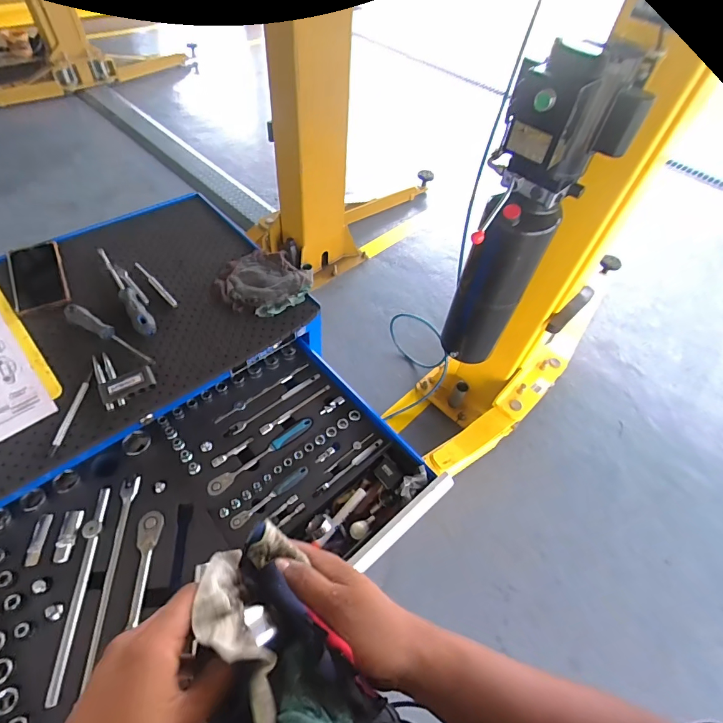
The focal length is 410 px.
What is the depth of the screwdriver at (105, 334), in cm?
66.3
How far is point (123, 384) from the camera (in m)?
0.619
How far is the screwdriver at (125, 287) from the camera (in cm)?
72.2
